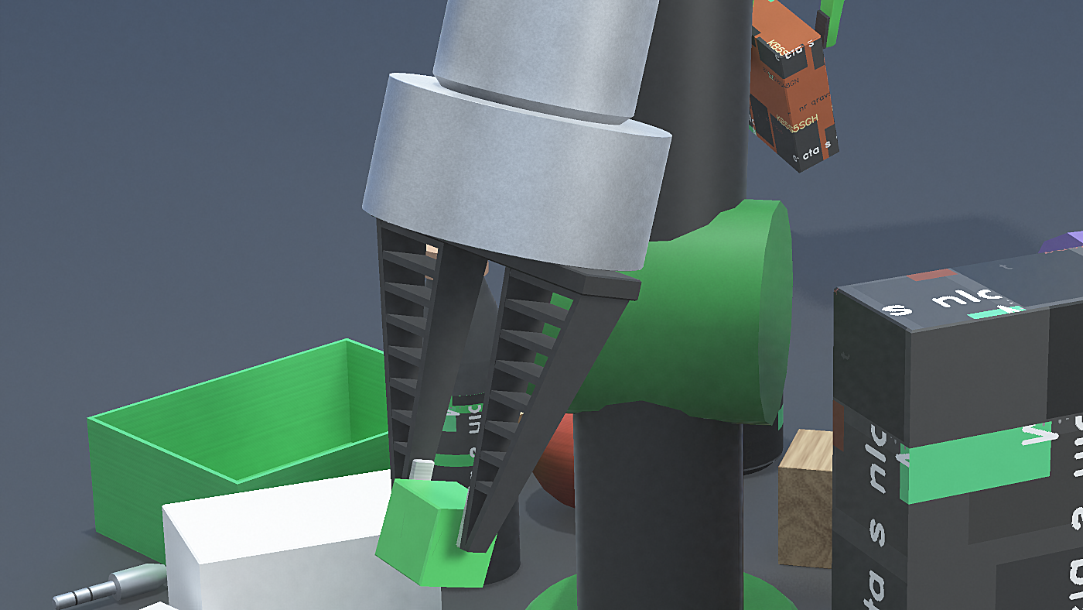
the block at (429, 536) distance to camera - 834 mm
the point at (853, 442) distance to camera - 1070 mm
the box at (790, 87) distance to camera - 1683 mm
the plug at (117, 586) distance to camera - 1313 mm
